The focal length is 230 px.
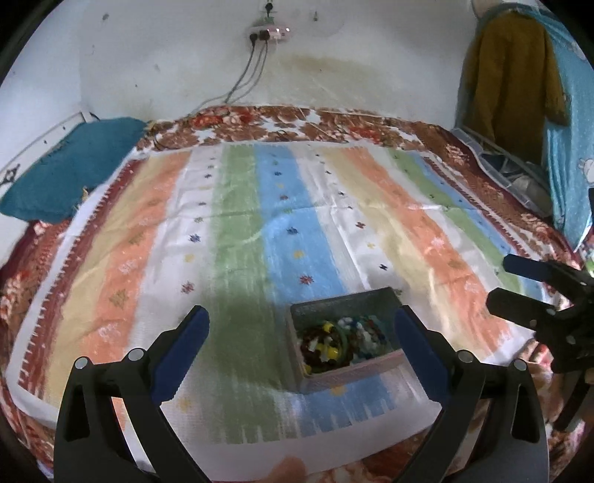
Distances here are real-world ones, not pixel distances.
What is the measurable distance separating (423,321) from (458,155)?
1.069 metres

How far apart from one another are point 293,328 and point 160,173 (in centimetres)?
60.8

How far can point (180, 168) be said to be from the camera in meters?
0.585

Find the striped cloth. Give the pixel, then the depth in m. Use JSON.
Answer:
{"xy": [237, 230], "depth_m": 0.427}

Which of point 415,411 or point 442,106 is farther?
point 442,106

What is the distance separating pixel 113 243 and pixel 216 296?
281mm

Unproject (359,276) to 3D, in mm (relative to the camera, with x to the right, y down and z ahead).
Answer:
(97, 52, 370)

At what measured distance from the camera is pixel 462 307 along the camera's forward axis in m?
0.332

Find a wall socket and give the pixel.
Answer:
(268,33)

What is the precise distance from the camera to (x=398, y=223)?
485mm

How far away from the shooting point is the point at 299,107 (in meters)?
0.912

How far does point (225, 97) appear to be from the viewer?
0.830 m

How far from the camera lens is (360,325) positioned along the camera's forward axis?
0.966 ft

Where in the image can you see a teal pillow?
[67, 167]

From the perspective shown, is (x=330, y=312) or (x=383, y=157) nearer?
(x=330, y=312)

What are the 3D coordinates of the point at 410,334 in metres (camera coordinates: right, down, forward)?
(0.049, 0.040, 0.088)

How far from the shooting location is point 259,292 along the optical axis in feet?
1.083

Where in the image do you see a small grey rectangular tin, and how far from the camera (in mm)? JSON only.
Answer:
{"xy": [386, 365], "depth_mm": 225}

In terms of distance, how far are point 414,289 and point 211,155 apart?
0.671m

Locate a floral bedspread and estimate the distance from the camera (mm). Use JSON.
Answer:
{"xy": [334, 123], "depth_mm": 896}

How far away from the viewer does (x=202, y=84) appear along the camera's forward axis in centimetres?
75.6

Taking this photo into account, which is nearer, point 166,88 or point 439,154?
point 166,88
